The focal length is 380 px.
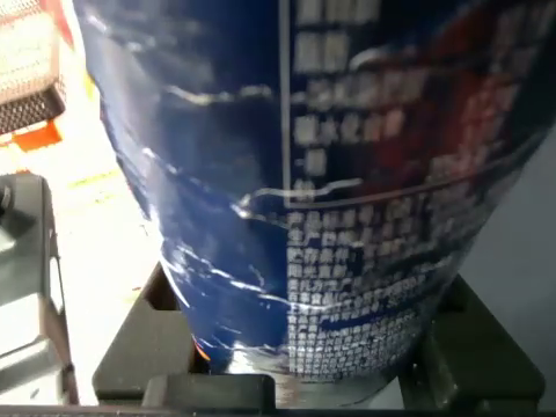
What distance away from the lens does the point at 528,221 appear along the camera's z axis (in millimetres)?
296

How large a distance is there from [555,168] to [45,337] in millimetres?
487

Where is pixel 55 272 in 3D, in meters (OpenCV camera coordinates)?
(-0.261, 0.075, 0.437)

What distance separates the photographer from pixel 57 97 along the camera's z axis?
62.8 centimetres

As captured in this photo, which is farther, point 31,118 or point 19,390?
point 31,118

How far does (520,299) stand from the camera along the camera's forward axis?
0.268m

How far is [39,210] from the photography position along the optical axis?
1.527ft

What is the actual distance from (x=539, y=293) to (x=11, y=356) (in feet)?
1.520

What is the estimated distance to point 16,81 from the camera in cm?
62.9

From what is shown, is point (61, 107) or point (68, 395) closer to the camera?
point (68, 395)

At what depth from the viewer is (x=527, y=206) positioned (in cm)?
30.2

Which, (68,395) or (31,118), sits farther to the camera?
(31,118)

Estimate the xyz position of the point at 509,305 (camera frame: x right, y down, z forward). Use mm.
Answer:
(160, 67, 266)

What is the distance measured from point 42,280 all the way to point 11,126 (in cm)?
38.1

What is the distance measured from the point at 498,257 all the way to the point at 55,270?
45.5 centimetres

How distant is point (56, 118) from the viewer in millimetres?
659

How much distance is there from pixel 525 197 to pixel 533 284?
0.073 metres

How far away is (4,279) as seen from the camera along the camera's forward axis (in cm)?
41.0

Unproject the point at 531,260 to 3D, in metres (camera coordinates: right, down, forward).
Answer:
(0.185, 0.038, 0.281)

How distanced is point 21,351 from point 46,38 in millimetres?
574

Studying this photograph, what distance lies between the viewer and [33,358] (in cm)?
36.8
